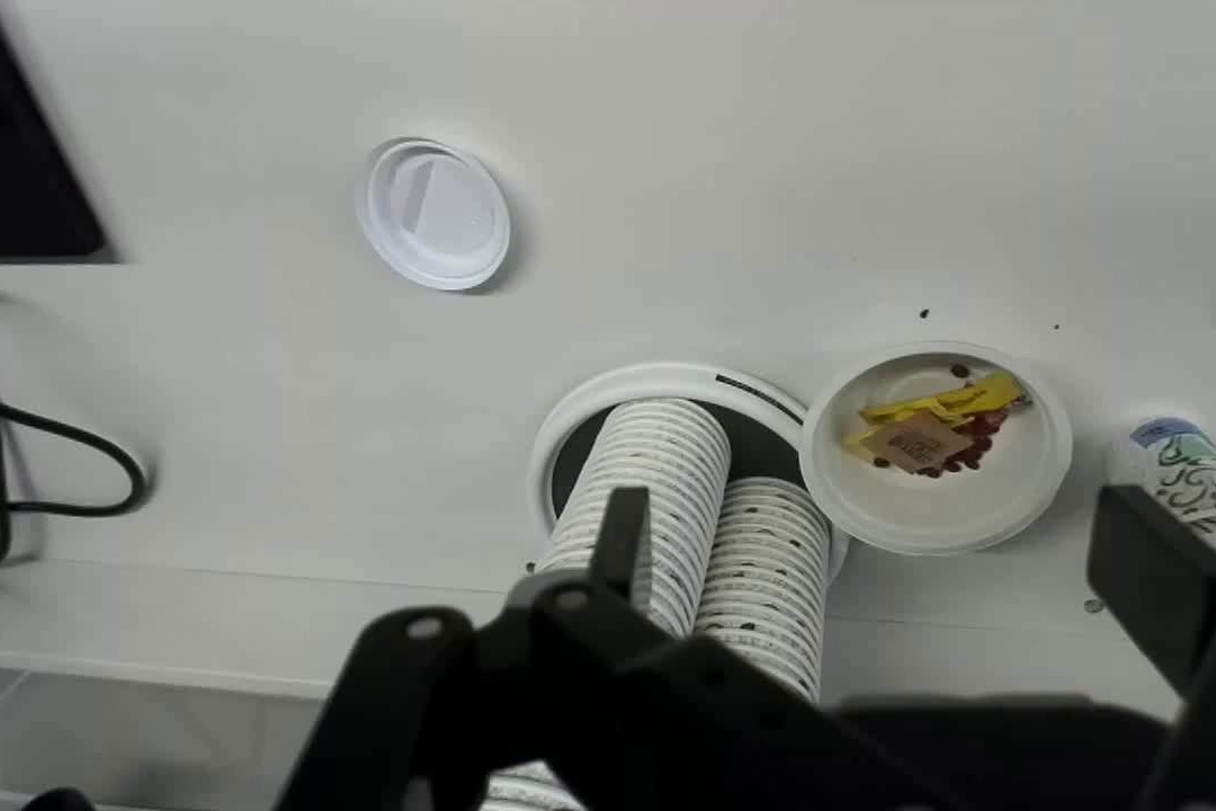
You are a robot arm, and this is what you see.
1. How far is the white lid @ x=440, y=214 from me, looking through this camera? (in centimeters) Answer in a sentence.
The white lid @ x=440, y=214 lies at roughly 50.8 cm from the camera.
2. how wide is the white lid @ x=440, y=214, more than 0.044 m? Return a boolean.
True
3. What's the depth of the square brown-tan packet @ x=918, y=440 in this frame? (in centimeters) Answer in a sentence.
Measured from the camera, the square brown-tan packet @ x=918, y=440 is 51.4 cm away.
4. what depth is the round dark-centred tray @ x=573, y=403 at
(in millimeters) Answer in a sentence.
The round dark-centred tray @ x=573, y=403 has a depth from the camera of 540 mm.
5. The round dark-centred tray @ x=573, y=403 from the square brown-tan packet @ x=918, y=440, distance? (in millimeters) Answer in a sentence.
Going straight from the round dark-centred tray @ x=573, y=403 to the square brown-tan packet @ x=918, y=440 covers 222 mm.
